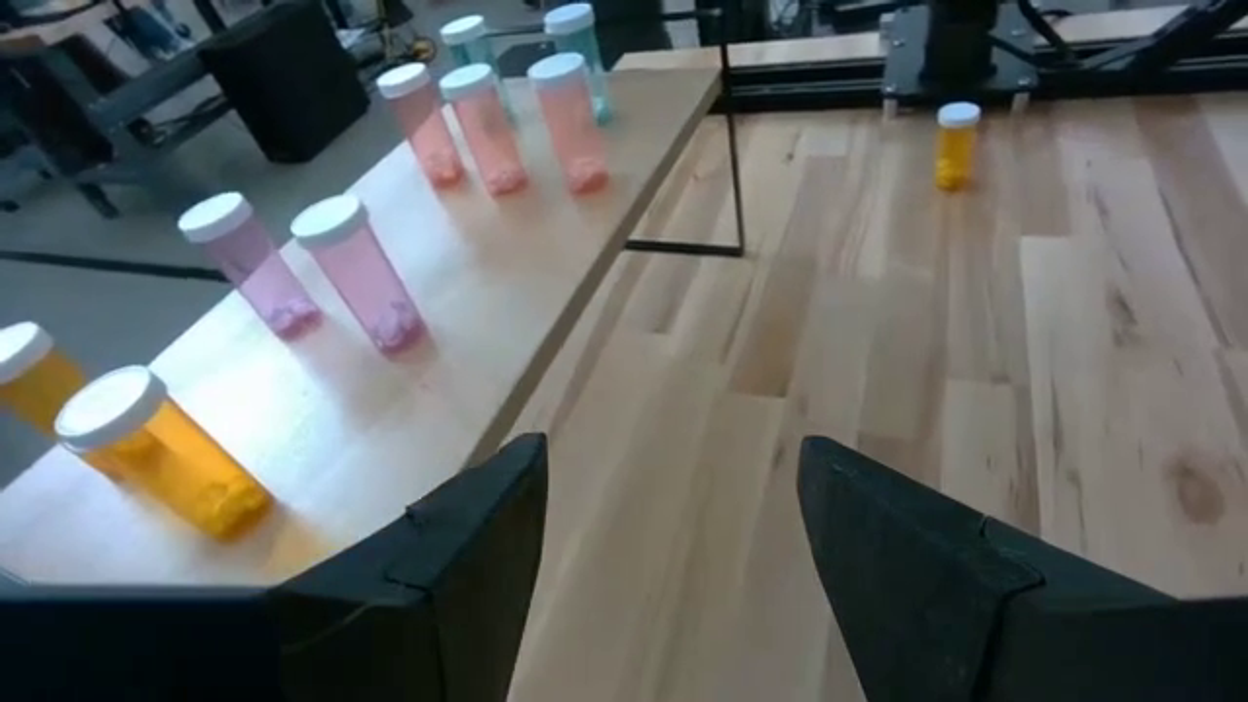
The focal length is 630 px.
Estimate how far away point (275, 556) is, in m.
0.20
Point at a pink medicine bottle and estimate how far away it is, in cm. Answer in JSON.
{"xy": [470, 88], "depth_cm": 30.0}
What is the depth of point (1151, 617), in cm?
4.5
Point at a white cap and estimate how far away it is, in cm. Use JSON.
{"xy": [110, 408], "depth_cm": 17.4}
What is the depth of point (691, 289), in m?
0.48
